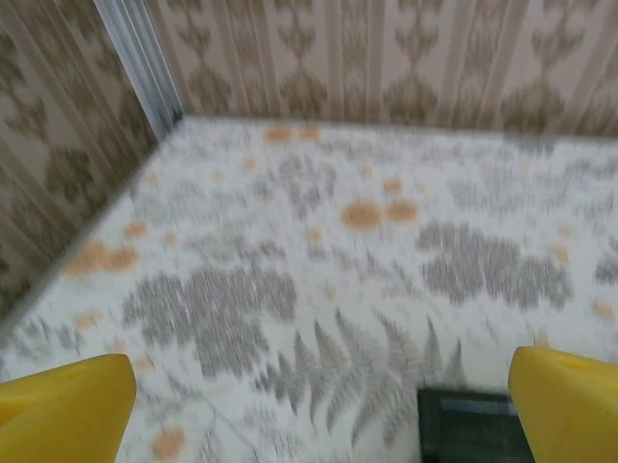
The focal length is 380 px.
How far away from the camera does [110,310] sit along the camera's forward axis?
13.01 inches

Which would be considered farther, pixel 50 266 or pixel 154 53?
pixel 154 53

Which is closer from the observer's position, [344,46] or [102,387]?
[102,387]

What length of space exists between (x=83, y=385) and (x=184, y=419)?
21.6cm

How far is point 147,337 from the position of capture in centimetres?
30.9

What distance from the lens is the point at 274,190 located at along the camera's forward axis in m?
0.416

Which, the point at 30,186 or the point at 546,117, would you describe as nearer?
the point at 30,186

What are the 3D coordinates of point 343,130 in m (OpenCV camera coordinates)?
(0.040, -0.130, 0.483)

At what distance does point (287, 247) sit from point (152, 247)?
0.452ft

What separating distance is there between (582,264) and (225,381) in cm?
31.0

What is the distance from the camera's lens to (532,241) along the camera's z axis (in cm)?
33.9

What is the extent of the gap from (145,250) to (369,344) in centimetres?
23.7

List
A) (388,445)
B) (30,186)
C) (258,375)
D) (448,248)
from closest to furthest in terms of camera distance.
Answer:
(388,445) → (258,375) → (448,248) → (30,186)

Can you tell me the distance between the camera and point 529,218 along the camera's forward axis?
358mm

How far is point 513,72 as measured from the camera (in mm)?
419

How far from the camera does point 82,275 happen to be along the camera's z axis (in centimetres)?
36.0

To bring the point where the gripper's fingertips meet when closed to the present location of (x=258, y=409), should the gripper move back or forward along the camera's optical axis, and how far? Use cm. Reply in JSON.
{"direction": "forward", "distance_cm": 17.0}

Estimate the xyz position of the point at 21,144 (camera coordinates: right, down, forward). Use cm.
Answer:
(-30.3, -9.2, 38.8)

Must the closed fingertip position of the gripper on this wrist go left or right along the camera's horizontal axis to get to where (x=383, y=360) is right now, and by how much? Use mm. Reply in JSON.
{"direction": "right", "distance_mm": 51}

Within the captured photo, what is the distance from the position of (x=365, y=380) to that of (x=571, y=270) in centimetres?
20.1

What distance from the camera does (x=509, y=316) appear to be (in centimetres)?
29.3

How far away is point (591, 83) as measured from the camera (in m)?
0.406

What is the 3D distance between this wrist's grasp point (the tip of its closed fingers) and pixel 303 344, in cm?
20.6

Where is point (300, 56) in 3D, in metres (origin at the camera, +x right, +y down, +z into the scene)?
(-0.015, -0.223, 0.474)

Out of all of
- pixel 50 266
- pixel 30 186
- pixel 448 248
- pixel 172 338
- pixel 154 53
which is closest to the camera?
pixel 172 338

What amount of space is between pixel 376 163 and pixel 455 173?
0.087 metres

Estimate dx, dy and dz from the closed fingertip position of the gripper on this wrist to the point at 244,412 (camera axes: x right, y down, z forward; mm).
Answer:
(-49, 92, 169)
